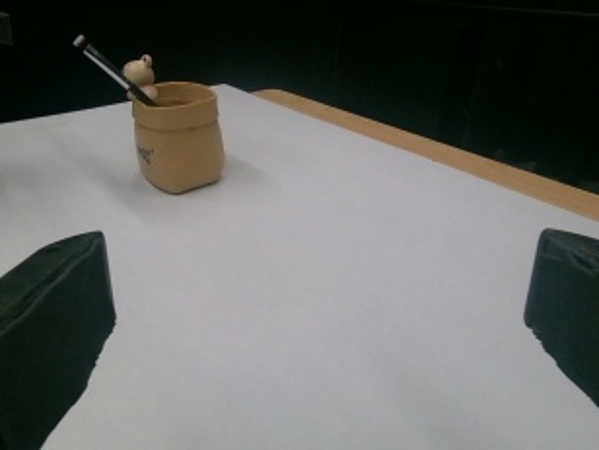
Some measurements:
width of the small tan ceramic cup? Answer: 2.8 inches.
